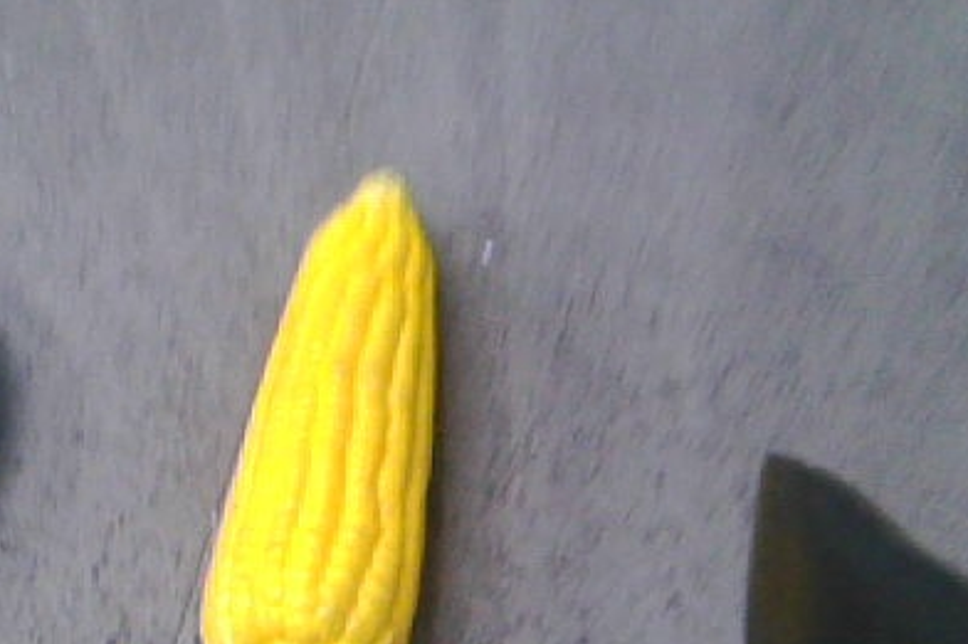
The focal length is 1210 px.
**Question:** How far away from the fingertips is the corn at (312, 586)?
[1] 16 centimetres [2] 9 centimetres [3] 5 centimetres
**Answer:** 1

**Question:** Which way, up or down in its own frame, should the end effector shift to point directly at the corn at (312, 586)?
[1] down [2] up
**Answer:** 1

